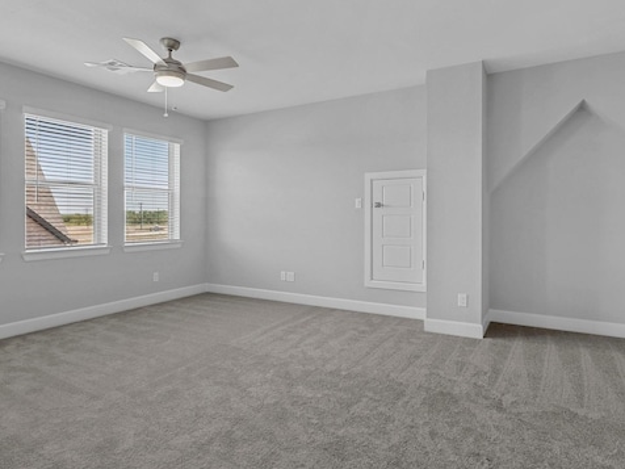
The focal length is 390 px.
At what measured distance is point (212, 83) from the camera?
3.59 m

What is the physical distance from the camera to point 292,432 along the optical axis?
2312mm

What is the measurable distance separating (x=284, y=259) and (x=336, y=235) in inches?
36.7

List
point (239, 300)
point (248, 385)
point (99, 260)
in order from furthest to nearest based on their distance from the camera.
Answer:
point (239, 300)
point (99, 260)
point (248, 385)

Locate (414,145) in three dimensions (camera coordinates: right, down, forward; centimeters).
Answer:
(124, -109, 478)

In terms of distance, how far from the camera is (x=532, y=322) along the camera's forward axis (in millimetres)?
4417

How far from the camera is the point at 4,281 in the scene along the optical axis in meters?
4.08

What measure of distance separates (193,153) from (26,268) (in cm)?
285

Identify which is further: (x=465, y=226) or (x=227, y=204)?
(x=227, y=204)

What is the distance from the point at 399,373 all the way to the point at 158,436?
5.94 feet

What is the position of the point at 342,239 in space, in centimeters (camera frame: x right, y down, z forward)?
(40, 7, 531)

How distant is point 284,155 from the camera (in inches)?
226

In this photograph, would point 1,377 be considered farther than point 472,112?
No

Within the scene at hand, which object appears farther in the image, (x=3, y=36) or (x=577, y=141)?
(x=577, y=141)

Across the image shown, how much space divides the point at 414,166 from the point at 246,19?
2.60 metres

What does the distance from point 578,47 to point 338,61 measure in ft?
7.32

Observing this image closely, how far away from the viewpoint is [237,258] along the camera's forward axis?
6.22m

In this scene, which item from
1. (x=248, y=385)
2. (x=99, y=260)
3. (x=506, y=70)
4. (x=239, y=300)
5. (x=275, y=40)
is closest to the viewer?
(x=248, y=385)

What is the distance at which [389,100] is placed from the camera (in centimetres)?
492

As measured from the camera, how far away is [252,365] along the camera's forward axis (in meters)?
3.34

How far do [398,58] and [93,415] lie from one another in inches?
154

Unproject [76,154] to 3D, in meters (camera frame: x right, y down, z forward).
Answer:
(-2.83, -0.97, 4.75)

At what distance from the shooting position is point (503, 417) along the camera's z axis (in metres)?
2.48
